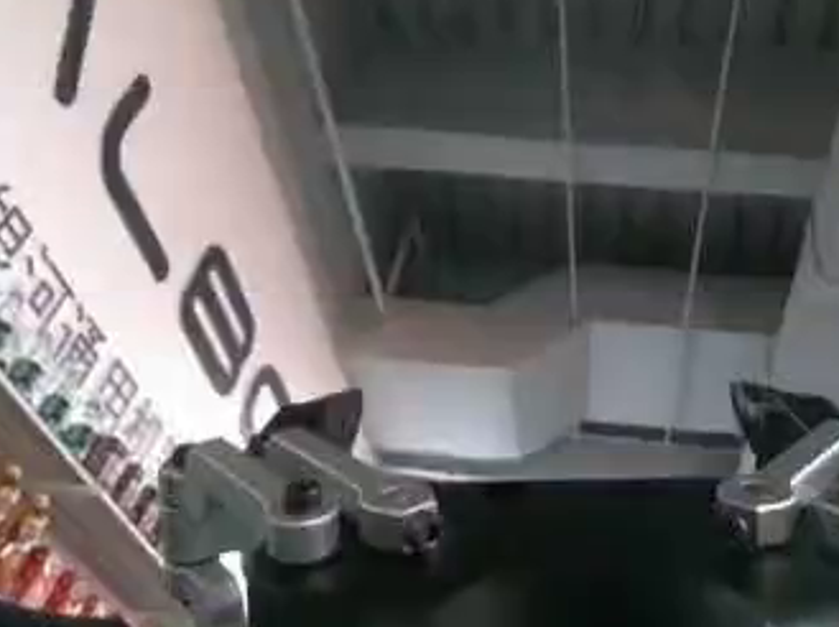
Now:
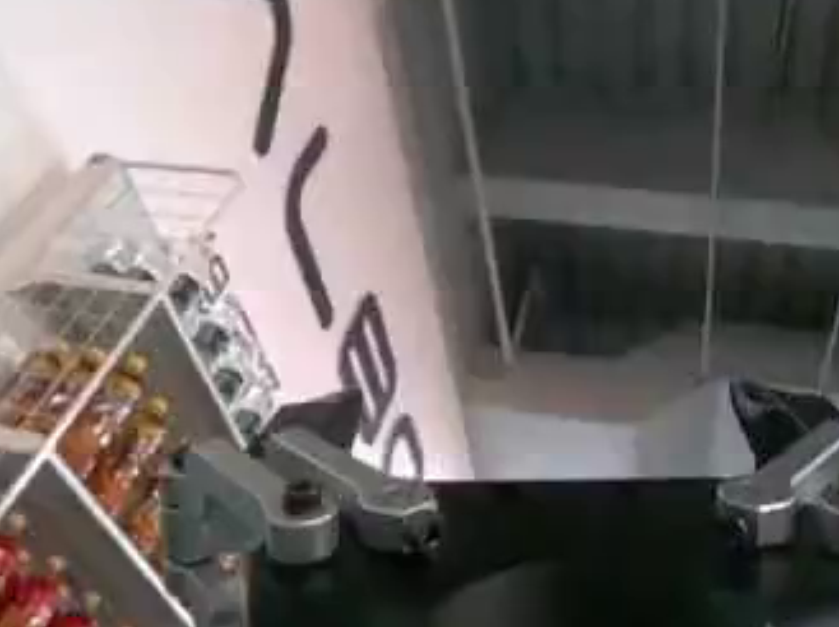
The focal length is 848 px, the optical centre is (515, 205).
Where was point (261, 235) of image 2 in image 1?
[73, 187]
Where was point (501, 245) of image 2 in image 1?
[371, 197]
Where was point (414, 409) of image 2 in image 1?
[279, 359]
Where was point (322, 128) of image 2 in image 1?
[144, 77]
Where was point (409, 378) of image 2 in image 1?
[271, 330]
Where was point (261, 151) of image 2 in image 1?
[65, 100]
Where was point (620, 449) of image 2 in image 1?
[500, 393]
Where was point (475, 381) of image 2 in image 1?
[351, 332]
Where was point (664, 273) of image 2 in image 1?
[536, 220]
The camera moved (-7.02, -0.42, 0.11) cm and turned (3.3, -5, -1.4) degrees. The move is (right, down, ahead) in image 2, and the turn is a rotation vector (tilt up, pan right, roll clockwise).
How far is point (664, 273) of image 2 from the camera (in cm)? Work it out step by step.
In image 1: (536, 220)
Lens distortion: small
Corrected for the turn = (536, 220) rotated by (-3.3, 5, 1.4) degrees = (610, 271)
Disparity in x = 610 - 664 = -54 px
Pixels from centre = 610 - 515 = 95 px
Depth = (focal length × move right - pixels from centre × move ahead) / disparity = (848 × (-7.02) - 95 × 0.11) / (-54) = (-5952.96 - 10.45) / (-54) = -5963.41 / (-54) = 110.4 cm
